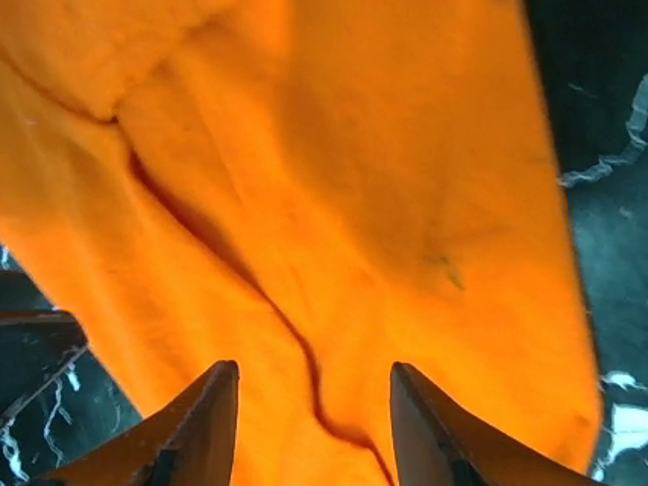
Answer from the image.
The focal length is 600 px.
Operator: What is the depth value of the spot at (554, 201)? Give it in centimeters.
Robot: 15.3
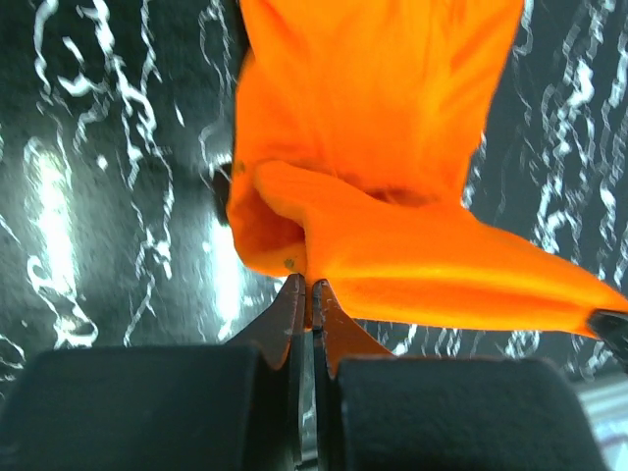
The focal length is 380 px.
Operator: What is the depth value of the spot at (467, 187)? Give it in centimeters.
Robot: 36.2
